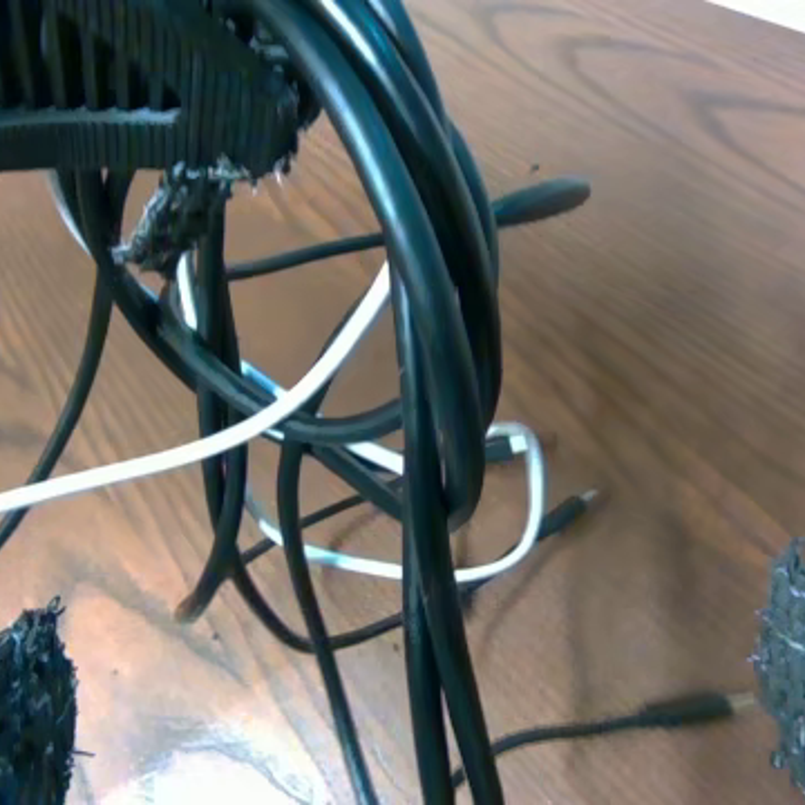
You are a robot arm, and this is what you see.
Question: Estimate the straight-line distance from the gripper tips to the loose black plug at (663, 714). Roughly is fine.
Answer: 22 cm.

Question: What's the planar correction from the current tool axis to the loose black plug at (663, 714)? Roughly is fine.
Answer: Right by 10 cm and down by 15 cm.

